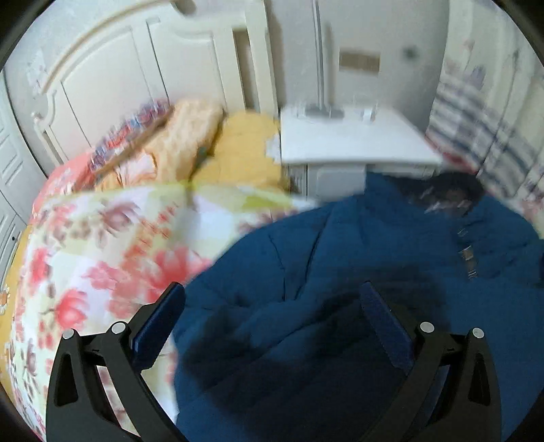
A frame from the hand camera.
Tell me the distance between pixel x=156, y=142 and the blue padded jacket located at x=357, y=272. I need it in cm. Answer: Roughly 61 cm.
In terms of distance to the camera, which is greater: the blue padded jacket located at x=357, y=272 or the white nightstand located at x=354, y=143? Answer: The white nightstand sits farther back.
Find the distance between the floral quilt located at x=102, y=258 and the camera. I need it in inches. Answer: The camera is 6 in from the floral quilt located at x=102, y=258.
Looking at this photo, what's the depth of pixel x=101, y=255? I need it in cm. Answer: Its depth is about 14 cm.
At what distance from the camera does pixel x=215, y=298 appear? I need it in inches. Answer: Approximately 6 in.
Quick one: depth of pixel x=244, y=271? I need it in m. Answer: It's roughly 0.17 m from the lens.
